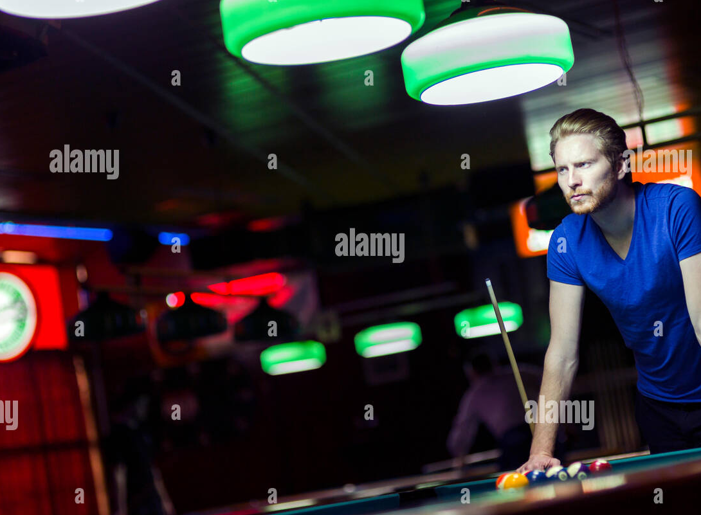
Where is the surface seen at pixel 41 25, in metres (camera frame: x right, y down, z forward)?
(-1.29, -0.97, 3.84)

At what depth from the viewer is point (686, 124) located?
828cm

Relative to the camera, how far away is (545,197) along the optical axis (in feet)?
16.6

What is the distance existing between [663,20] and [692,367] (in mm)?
3253

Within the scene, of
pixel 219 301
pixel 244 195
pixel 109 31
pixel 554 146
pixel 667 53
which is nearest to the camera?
pixel 554 146

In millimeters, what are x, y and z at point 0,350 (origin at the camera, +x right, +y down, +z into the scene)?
(-3572, 954, 9342)

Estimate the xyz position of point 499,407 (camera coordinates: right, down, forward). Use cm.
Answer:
(123, 124, 744)

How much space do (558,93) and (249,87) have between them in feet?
7.69

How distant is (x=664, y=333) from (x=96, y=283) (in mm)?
8913

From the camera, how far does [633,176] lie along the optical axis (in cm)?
689

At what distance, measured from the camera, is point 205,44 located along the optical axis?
4.98 metres

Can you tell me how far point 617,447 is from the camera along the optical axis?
11013 mm

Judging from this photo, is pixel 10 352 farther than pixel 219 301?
No

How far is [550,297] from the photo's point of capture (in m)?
2.96

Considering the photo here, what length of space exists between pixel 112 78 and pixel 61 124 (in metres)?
0.88

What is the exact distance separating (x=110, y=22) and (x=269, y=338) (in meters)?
3.16

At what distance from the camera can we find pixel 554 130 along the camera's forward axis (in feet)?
9.08

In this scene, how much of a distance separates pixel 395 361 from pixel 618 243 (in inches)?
340

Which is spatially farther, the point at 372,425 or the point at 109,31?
the point at 372,425

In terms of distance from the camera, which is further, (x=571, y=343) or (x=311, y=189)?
(x=311, y=189)

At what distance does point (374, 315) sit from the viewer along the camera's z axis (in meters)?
10.3

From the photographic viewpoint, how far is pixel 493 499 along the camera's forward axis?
1.69 meters

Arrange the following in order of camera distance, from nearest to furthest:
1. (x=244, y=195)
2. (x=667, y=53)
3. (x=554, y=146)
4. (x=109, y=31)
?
(x=554, y=146) → (x=109, y=31) → (x=667, y=53) → (x=244, y=195)
